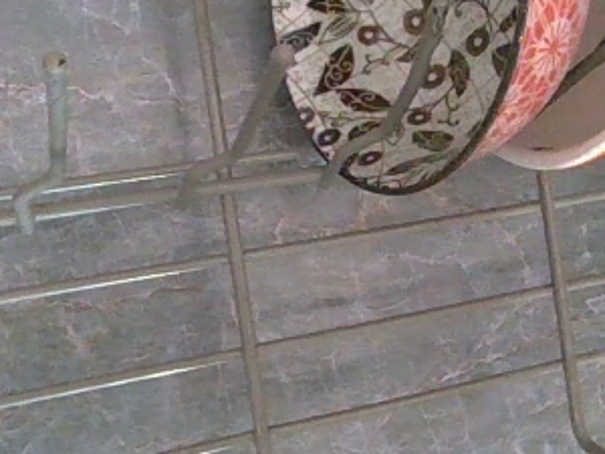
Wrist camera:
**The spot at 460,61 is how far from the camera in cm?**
24.3

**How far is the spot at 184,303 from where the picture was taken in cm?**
26.9

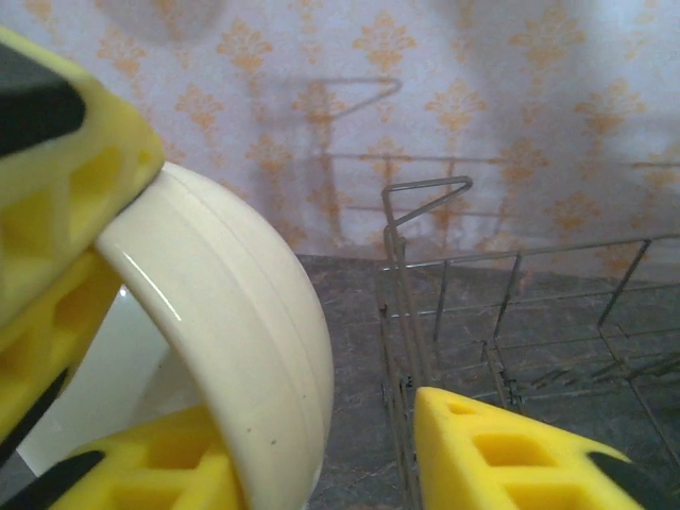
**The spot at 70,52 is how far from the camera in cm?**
45.6

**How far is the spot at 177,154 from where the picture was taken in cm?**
52.5

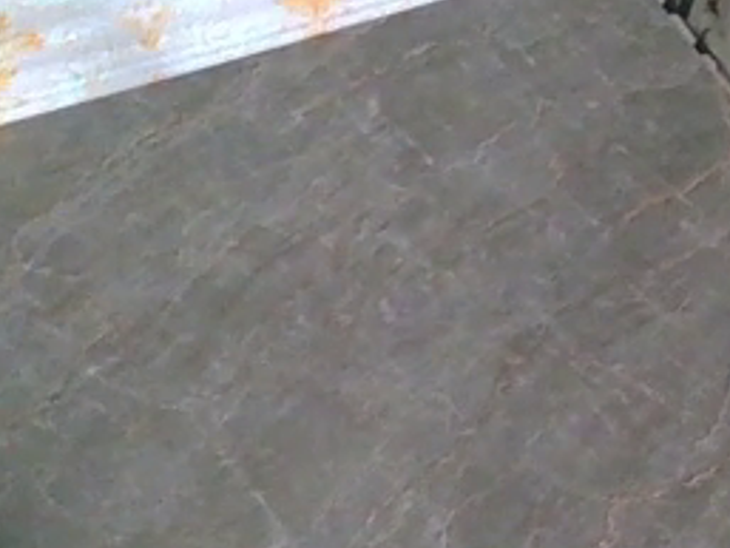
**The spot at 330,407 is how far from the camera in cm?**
41.9

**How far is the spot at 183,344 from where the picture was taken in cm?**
43.2

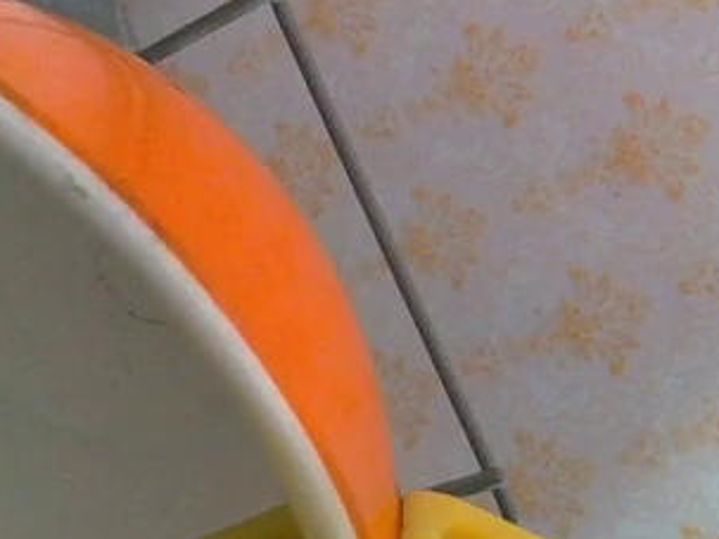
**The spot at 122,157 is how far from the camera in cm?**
6.7

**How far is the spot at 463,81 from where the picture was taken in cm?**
49.5

